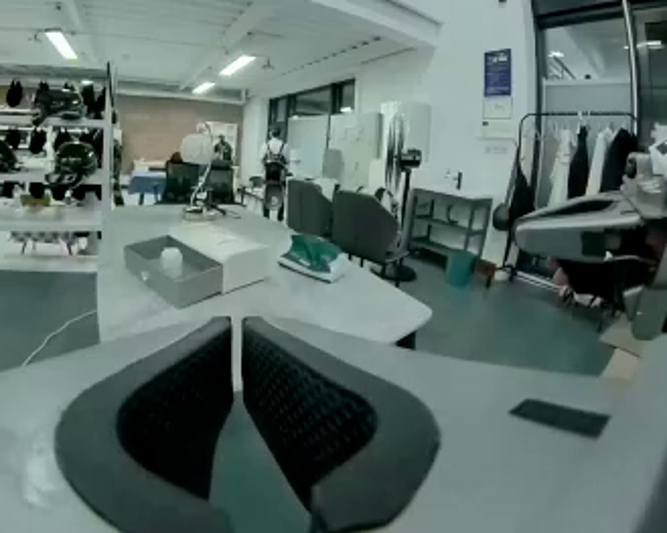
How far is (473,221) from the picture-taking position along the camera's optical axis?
3.155 metres

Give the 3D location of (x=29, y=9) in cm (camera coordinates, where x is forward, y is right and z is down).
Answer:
(136.7, -307.7, -258.5)

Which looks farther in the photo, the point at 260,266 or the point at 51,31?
the point at 51,31

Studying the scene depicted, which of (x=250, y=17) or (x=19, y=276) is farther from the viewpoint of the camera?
(x=250, y=17)

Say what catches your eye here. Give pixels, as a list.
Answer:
- distant box (173, 268)

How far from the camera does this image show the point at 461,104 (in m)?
2.973

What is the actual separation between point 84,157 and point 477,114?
11.712 ft

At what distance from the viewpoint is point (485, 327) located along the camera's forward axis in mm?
2242

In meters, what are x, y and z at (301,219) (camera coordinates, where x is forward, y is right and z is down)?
(2.183, -0.220, -0.323)

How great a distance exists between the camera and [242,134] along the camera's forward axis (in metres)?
4.822

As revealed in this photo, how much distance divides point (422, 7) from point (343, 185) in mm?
2296

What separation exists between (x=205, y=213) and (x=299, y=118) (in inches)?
176.00

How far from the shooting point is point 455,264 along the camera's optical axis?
2776 millimetres

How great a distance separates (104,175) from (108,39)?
2932 millimetres

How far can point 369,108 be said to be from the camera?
12.858ft

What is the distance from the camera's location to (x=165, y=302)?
0.535 metres

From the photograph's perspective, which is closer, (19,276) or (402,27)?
(19,276)

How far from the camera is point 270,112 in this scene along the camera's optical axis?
483.6cm
